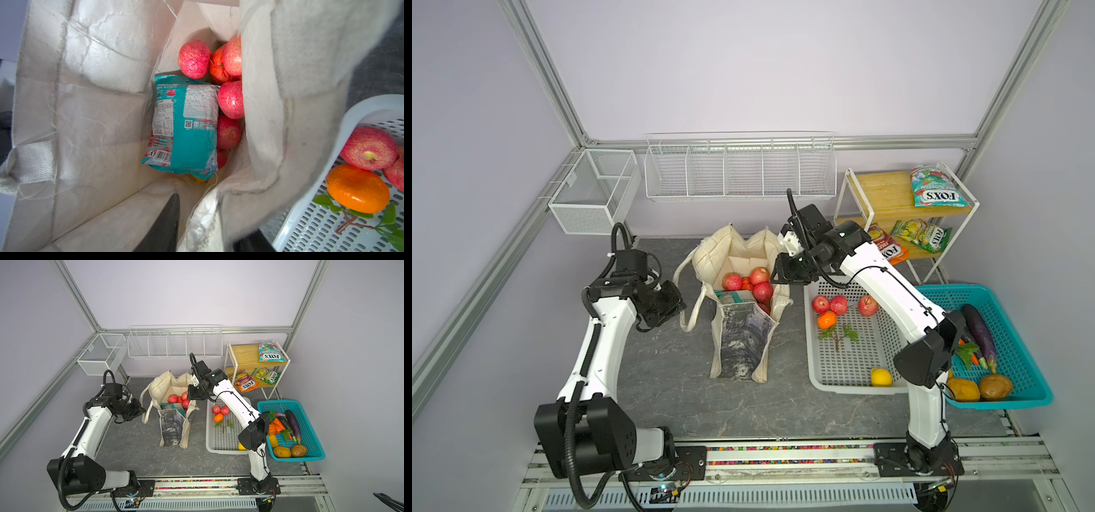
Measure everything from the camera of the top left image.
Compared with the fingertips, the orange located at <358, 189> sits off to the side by 0.21 m right.
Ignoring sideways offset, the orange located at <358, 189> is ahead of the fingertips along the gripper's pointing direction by 0.07 m.
